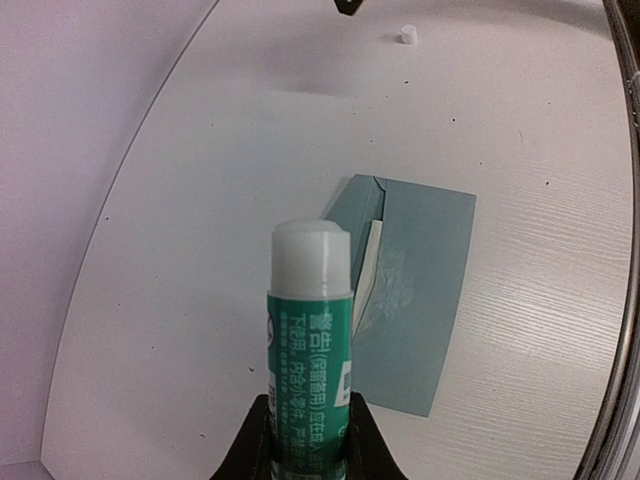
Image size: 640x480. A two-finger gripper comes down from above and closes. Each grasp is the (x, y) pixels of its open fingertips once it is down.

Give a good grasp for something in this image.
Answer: [[394, 37], [425, 35]]

